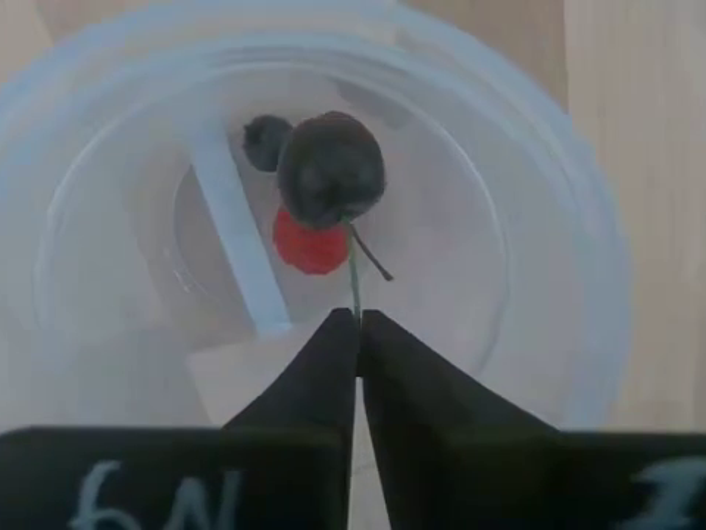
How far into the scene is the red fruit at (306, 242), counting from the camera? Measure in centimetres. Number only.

13.9

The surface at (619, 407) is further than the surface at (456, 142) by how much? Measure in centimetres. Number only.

4.8

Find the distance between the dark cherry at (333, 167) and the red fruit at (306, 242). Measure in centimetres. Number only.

3.6

